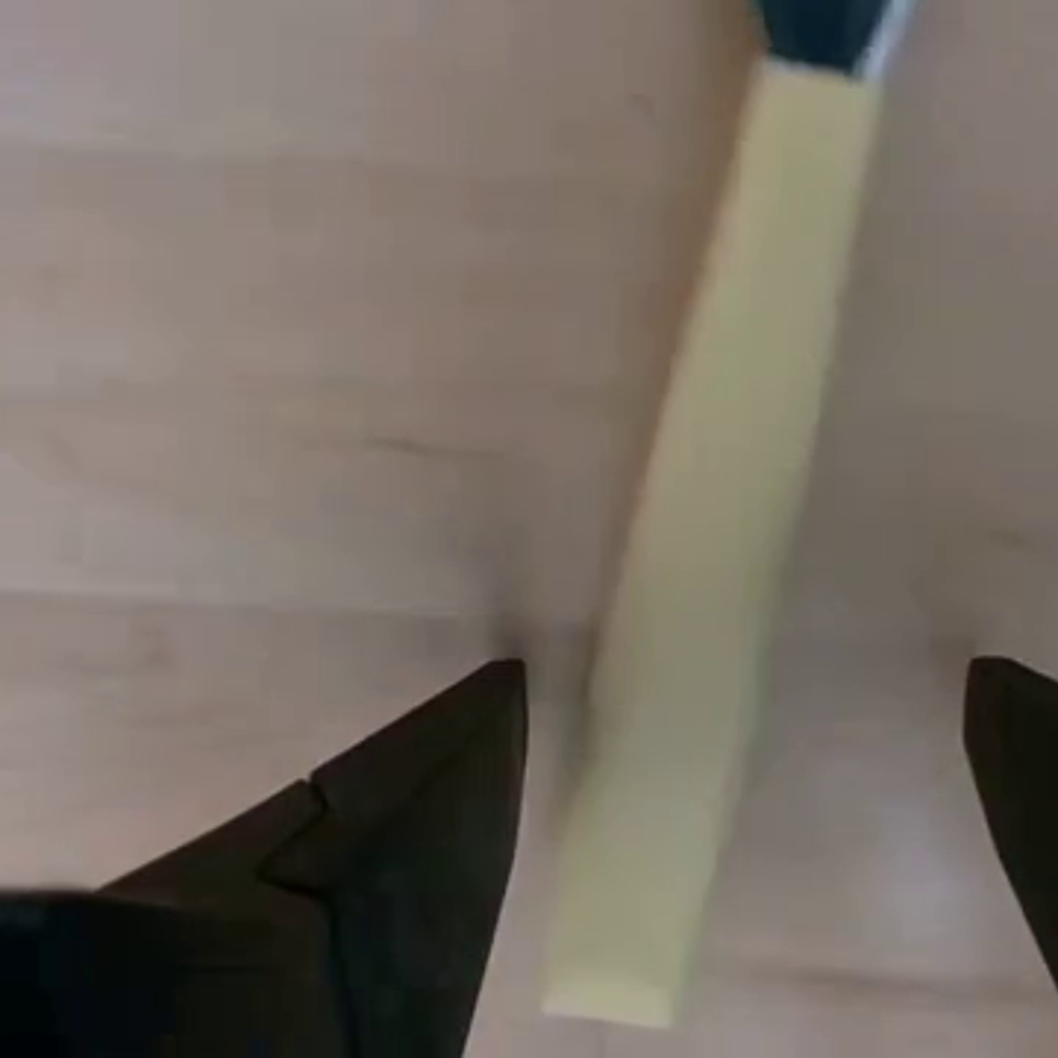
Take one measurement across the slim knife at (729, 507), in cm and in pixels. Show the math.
Actual size ≈ 1.6 cm
Edges: (642, 489), (795, 521)
Size in pixels = √((795 - 642)² + (521 - 489)²) = 156 px
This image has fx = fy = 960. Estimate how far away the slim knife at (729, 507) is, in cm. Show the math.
Distance from the camera = focal length · actual size / size in pixels = 960 · 1.6 / 156 = 9.8 cm
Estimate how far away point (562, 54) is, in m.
0.080
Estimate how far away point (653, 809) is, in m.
0.118
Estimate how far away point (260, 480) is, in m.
0.101
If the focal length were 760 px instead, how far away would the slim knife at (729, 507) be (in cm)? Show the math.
Distance from the camera = focal length · actual size / size in pixels = 760 · 1.6 / 156 = 7.8 cm
